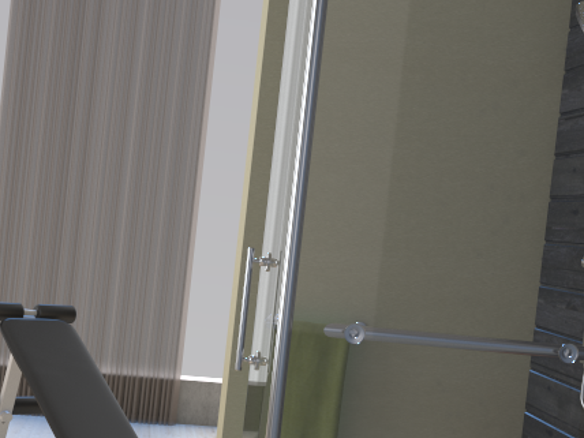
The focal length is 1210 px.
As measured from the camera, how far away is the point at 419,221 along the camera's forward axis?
2.62m

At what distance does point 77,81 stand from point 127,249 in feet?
3.20

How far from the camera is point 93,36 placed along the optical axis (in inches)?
276

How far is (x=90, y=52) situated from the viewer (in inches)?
276

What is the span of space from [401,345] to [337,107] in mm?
532

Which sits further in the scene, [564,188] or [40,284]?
[40,284]

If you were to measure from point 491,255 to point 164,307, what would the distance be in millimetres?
4604

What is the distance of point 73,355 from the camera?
17.7 feet

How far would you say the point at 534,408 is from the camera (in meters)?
2.65

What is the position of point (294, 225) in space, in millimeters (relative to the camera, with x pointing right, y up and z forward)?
(6, -15, 2588)

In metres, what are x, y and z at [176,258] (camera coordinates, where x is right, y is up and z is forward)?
(-0.65, -0.23, 7.08)

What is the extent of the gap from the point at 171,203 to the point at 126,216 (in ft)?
0.86

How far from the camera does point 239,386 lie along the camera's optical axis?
343 cm

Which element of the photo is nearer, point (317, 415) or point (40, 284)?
point (317, 415)

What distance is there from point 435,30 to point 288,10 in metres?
0.61

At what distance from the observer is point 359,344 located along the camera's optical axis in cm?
261

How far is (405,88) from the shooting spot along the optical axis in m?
2.61

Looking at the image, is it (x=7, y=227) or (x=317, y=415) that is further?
(x=7, y=227)

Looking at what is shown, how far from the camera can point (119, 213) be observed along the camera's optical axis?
7.05 m

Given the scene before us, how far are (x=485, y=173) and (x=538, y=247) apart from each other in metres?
0.20

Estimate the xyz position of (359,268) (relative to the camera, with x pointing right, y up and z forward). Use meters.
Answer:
(0.15, -0.11, 2.60)
